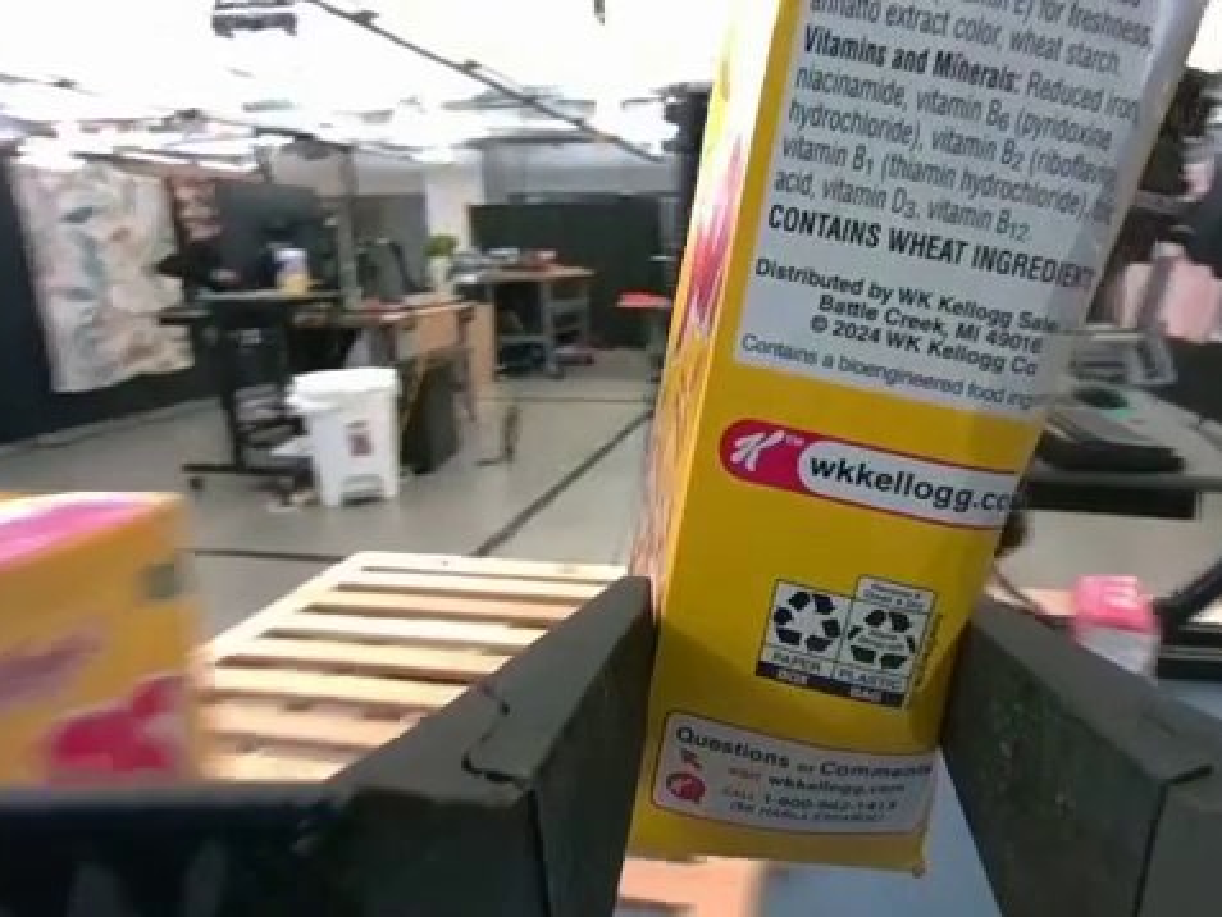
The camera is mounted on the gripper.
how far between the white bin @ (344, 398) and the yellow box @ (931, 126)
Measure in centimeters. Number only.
400

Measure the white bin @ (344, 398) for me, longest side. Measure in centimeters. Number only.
60

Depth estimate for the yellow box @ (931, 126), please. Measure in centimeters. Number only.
8

